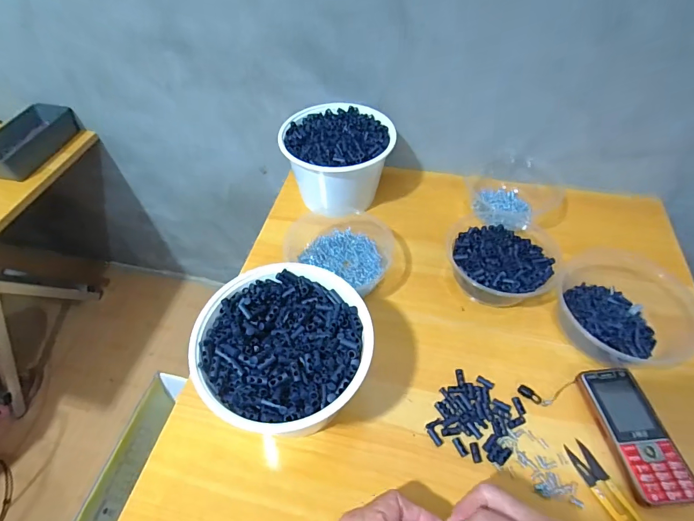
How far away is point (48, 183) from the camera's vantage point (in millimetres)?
693

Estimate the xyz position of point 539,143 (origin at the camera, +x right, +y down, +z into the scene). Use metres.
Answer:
(0.281, -0.172, 0.590)

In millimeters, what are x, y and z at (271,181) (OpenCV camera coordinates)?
(-155, -162, 786)

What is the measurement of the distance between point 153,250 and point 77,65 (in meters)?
0.561

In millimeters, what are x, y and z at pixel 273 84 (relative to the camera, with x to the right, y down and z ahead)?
(-121, -287, 627)

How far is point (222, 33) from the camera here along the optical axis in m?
0.567

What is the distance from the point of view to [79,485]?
2.749ft

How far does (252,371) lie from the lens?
34.9 centimetres

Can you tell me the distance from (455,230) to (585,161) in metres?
0.260

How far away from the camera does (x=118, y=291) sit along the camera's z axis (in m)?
1.117

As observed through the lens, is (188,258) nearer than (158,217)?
No

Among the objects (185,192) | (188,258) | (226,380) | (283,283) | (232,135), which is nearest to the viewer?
(226,380)

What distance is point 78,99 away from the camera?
725 millimetres

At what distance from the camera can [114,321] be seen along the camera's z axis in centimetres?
105.9

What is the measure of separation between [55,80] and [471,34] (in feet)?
2.416

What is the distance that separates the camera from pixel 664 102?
53.4cm

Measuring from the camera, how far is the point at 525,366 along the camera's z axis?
0.460 metres

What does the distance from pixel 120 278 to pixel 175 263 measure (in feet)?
0.545

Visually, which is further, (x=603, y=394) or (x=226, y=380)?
(x=603, y=394)

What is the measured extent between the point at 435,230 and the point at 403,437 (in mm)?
309

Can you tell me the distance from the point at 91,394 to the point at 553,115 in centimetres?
114.3

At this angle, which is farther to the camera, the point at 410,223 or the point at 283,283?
the point at 410,223

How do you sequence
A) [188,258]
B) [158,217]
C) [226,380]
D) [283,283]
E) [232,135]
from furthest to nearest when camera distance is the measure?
[188,258] → [158,217] → [232,135] → [283,283] → [226,380]
